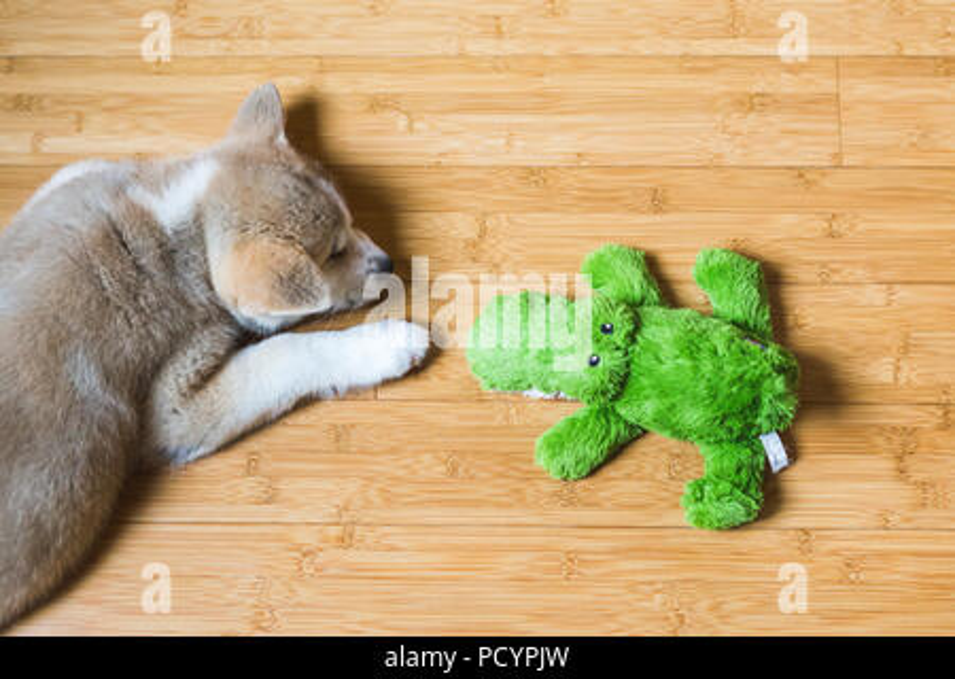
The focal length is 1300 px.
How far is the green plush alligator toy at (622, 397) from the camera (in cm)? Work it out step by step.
Edges: (472, 373), (799, 373)
Physical size ≈ 23.5 cm
Size in pixels = 799 − 472 = 327 px
Depth = focal length × physical size / size in pixels = 1300 × 23.5 / 327 = 93.4 cm
